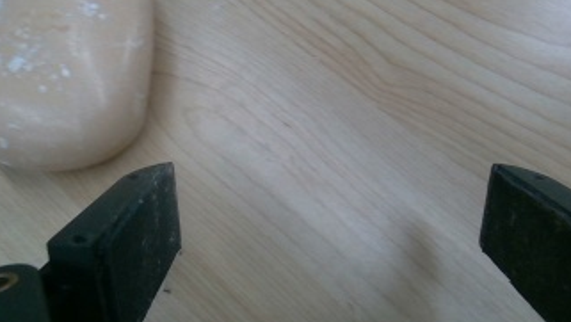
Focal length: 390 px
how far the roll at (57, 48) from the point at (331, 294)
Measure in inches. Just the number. 4.3
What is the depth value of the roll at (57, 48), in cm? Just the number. 11.5
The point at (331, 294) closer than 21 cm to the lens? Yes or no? yes
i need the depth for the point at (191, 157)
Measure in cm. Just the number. 13.0
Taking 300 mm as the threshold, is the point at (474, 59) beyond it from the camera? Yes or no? no
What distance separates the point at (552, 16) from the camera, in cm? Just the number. 14.9
